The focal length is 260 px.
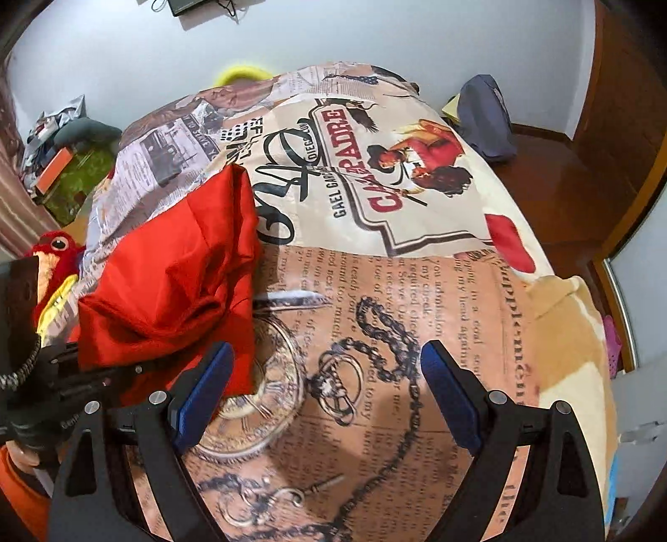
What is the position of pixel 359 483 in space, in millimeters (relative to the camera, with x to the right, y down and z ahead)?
(20, 147, 134)

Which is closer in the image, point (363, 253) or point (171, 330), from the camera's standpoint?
point (171, 330)

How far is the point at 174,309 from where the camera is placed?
0.16 meters

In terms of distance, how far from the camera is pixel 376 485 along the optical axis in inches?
5.27

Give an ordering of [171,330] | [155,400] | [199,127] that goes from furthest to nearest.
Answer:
[199,127] → [171,330] → [155,400]

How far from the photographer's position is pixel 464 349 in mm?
184

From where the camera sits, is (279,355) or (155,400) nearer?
(155,400)

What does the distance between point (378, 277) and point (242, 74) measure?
1255mm

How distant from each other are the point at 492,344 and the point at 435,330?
5.3cm

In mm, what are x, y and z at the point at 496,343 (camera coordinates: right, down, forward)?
(135, 59, 176)

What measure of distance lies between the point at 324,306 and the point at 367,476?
14.2 centimetres

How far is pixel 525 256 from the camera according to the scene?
0.855ft

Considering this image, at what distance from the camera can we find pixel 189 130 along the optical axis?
42.3cm

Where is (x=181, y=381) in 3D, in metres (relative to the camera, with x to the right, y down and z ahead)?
(-0.054, 0.039, 0.074)

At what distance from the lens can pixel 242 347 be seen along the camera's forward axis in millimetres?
186

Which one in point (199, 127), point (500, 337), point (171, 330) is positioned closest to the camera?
point (171, 330)

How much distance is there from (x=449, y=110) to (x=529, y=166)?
1.706 ft

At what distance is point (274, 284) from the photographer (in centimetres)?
22.9

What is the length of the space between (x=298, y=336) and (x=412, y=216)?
0.17 meters

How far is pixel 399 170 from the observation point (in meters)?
0.35

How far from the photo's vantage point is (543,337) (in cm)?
16.5

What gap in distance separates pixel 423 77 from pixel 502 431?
1435 mm

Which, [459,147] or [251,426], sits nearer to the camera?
[251,426]
